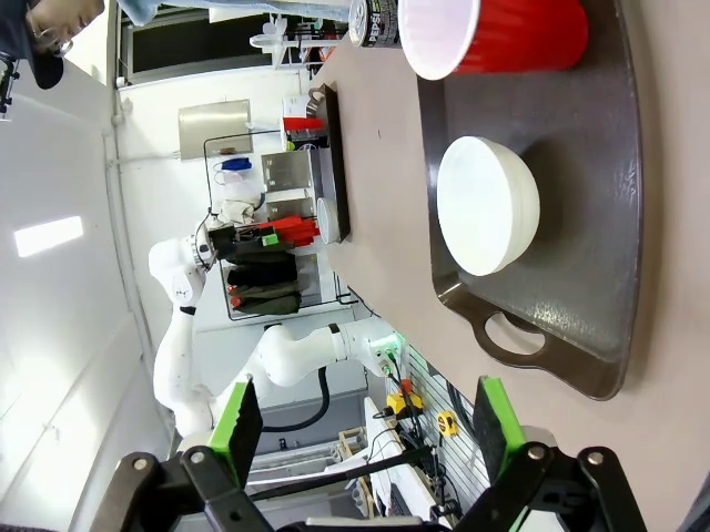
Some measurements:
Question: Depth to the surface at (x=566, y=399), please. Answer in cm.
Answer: ~30.9 cm

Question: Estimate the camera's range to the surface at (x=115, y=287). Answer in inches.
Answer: ~127.1 in

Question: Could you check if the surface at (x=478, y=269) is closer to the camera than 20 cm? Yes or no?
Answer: No

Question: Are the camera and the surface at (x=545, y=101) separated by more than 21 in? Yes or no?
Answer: No

